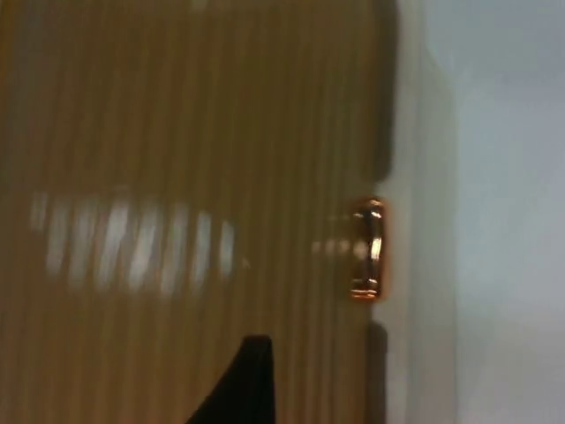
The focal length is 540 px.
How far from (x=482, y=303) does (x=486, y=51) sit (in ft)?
0.54

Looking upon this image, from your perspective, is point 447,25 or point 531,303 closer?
point 531,303

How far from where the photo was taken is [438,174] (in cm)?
35.3

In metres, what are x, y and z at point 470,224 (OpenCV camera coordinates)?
(0.115, 0.002, 0.339)

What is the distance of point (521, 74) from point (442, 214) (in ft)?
0.33

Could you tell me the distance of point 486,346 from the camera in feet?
1.05

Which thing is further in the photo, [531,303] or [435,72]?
[435,72]

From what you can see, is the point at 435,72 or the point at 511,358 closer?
the point at 511,358

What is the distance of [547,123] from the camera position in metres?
0.33

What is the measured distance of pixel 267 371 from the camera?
0.11 m

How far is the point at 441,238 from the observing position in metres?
0.34

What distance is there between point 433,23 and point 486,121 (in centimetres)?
8.7

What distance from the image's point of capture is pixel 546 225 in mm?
315

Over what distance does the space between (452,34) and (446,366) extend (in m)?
0.22

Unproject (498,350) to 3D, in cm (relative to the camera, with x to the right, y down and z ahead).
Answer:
(12.3, 7.5, 31.7)

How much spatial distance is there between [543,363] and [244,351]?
25.0 cm

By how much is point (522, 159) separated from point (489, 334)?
10.7 centimetres

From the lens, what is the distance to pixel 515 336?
1.029 ft

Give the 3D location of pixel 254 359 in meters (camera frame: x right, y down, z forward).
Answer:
(-0.006, 0.028, 0.110)

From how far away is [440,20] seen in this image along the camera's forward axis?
0.38 metres

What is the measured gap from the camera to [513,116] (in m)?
0.34
